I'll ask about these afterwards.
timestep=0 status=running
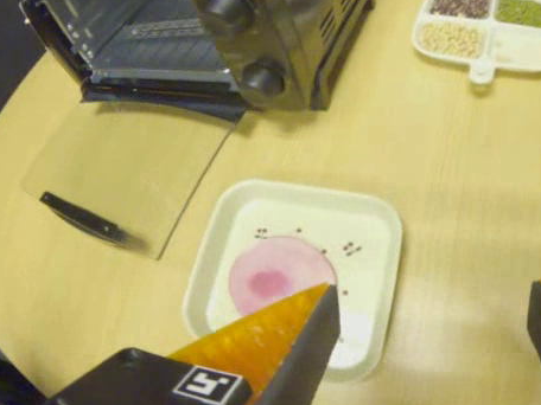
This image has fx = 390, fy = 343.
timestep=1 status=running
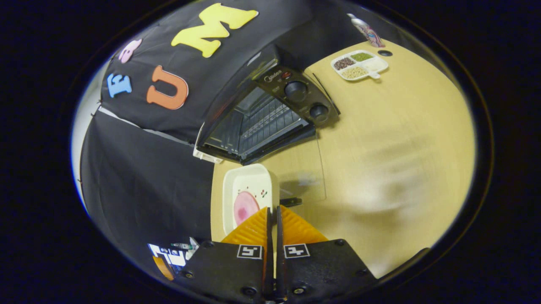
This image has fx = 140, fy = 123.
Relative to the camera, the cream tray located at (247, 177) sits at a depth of 20.6 centimeters.
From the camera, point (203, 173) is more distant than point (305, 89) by 81.6 centimeters.
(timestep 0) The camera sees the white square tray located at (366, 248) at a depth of 26.6 centimeters.
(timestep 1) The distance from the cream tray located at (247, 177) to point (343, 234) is 21.2 centimeters.
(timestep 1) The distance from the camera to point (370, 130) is 20.8 centimeters.
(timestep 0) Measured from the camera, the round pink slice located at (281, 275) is 28.2 centimeters away.
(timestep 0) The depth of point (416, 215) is 26.3 centimeters.
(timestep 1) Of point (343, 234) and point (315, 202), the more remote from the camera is point (315, 202).
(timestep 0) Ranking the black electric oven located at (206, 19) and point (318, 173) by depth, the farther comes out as point (318, 173).
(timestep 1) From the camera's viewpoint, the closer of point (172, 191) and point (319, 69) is point (319, 69).
